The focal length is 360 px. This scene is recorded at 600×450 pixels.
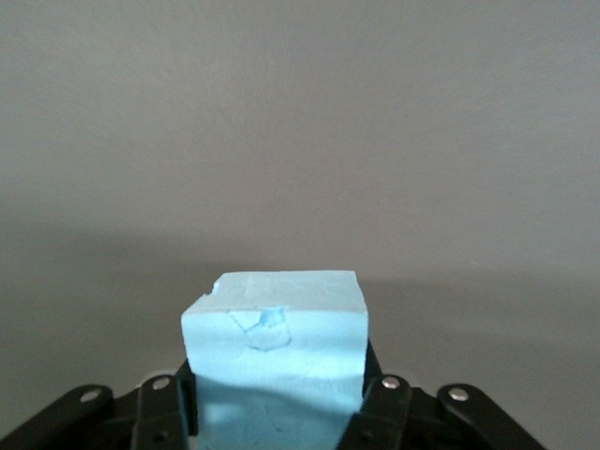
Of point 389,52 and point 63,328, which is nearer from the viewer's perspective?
point 389,52

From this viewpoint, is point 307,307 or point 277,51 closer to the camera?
point 307,307

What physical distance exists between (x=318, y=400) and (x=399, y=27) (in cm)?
23.3

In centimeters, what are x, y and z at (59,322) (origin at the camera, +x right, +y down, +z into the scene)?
(-19.8, 7.9, 29.2)

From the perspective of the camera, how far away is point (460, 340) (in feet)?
0.89

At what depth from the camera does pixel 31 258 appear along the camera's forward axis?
0.28 meters

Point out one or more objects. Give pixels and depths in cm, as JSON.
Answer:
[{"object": "blue block", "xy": [273, 351], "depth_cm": 12.4}]

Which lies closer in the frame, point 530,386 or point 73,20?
point 73,20

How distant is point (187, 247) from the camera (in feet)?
0.90

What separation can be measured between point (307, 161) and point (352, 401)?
17.1 centimetres

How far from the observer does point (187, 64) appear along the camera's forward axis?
0.832 feet

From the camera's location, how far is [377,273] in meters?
0.27

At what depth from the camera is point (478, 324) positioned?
0.27m

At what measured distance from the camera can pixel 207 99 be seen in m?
0.26

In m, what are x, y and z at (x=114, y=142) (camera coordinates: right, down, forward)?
(-0.138, -0.062, 0.265)

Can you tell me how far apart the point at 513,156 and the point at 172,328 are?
28.3 cm

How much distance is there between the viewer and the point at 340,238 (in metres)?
0.27

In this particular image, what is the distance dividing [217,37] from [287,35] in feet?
0.16
